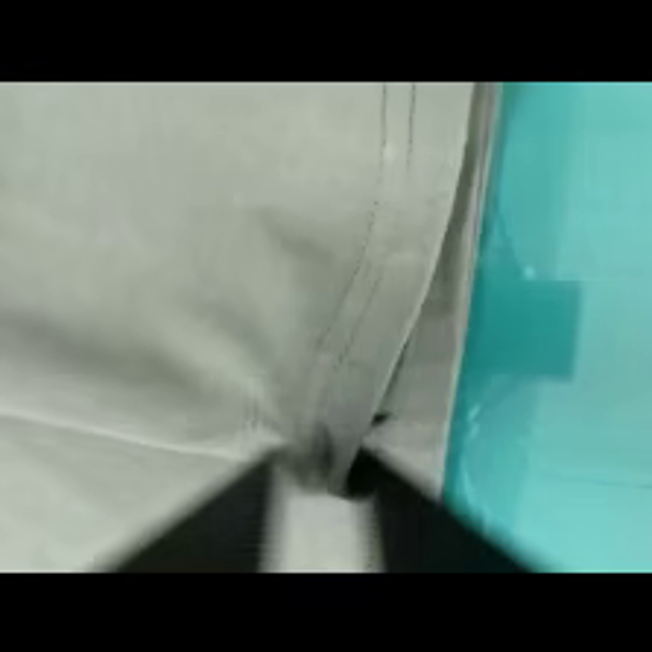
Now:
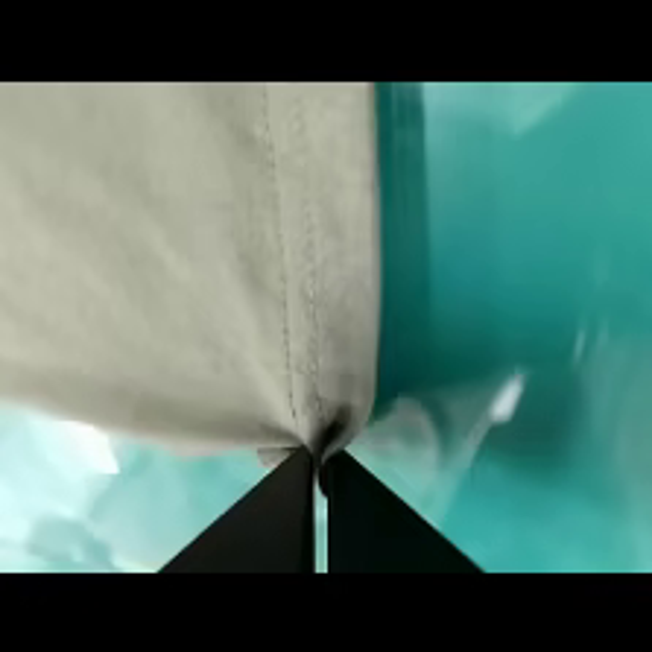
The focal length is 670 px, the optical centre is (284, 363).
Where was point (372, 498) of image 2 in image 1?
on the gripper
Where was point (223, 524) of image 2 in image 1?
on the gripper
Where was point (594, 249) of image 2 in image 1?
out of view
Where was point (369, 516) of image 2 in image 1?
on the gripper
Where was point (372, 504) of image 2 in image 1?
on the gripper
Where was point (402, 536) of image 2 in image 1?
on the gripper
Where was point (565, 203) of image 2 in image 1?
out of view
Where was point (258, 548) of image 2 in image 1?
on the gripper
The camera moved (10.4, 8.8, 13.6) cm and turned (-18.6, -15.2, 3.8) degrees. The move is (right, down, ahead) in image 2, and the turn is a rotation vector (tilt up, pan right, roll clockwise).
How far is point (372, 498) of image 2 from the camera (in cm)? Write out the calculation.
Same point in image 1: it moves with the camera, so can't triangulate
Depth ≈ 13.0 cm
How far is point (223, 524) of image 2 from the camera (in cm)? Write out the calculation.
Same point in image 1: it moves with the camera, so can't triangulate
Depth ≈ 12.0 cm
